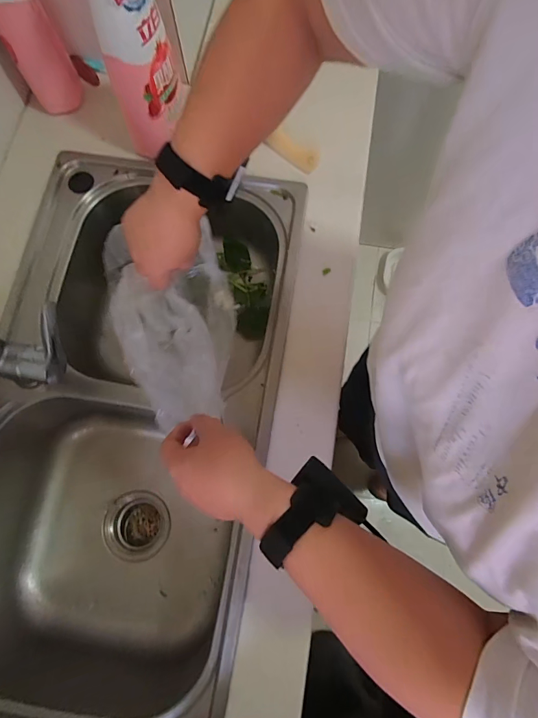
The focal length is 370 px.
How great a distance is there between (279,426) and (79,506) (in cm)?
39.2

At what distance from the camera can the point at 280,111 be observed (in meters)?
0.341

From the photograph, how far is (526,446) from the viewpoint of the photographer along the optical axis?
0.186m

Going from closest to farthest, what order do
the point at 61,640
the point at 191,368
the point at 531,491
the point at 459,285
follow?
the point at 531,491 < the point at 459,285 < the point at 191,368 < the point at 61,640

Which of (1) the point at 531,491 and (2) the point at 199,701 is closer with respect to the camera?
(1) the point at 531,491

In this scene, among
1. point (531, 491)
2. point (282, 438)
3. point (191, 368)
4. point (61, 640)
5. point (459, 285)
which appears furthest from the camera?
point (61, 640)

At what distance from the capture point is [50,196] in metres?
0.574

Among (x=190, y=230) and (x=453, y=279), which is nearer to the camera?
(x=453, y=279)

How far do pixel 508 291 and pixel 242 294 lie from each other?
1.738ft

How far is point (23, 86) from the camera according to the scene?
0.574 m

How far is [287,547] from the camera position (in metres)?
0.263

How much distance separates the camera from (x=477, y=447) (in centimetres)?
21.2

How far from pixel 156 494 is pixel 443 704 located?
0.528 metres

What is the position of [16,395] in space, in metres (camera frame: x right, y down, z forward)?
(-0.364, 0.057, 0.526)

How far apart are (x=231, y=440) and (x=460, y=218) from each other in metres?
0.239

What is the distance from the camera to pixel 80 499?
2.017 feet

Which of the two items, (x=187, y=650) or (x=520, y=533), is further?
(x=187, y=650)

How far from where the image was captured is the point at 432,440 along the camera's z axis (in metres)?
0.241

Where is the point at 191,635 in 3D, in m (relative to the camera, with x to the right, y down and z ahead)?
(-0.117, 0.412, 0.527)

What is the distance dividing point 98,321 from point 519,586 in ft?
2.220

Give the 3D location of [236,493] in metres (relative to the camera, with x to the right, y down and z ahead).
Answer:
(-0.027, 0.110, 0.293)

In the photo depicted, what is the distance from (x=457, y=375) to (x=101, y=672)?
62.3cm

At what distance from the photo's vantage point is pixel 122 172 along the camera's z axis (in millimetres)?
584
